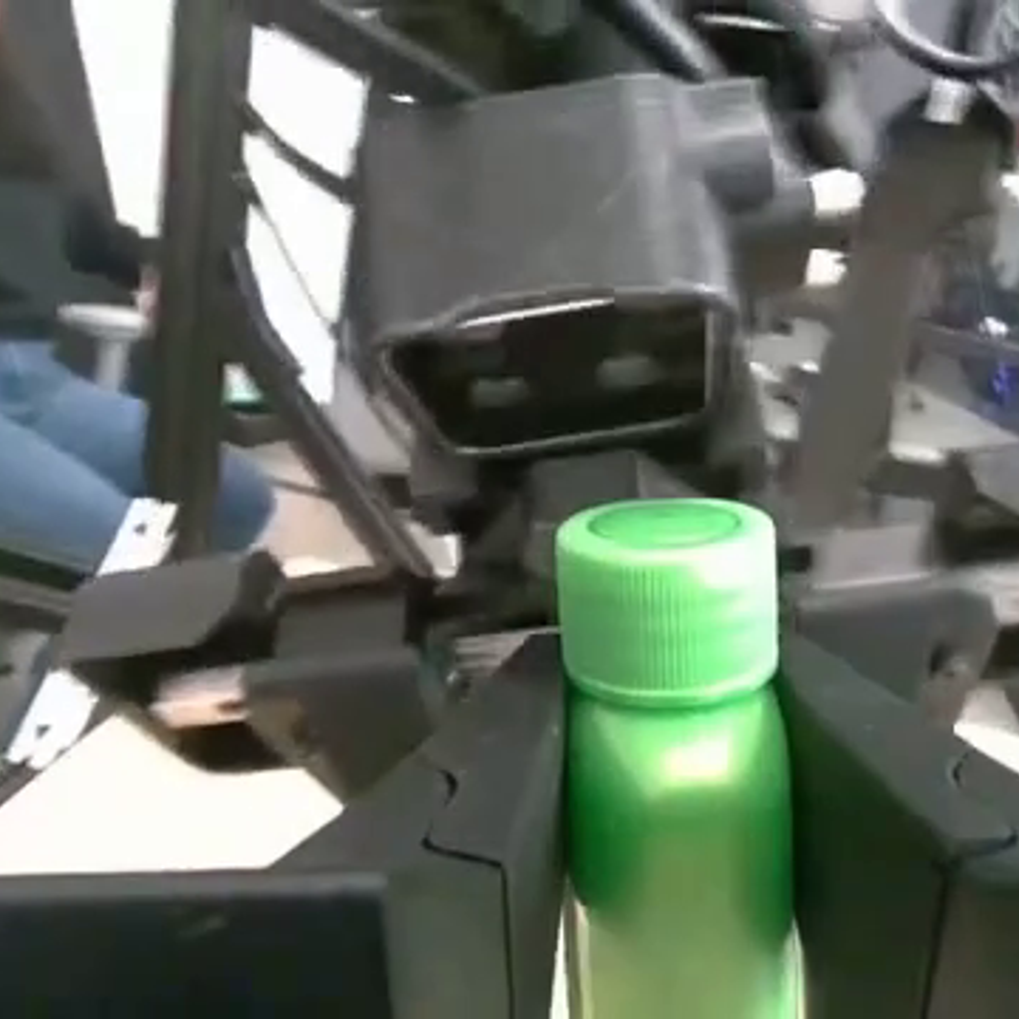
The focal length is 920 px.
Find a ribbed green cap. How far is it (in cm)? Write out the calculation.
Position in the image: (658, 612)
Opposite edges: (556, 602), (776, 602)
Size in pixels = 776 - 556 = 220 px
Real size ≈ 2.1 cm
Distance = focal length × real size / size in pixels = 920 × 2.1 / 220 = 8.8 cm
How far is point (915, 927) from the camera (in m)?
0.064
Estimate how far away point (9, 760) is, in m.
0.463
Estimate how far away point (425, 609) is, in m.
0.156
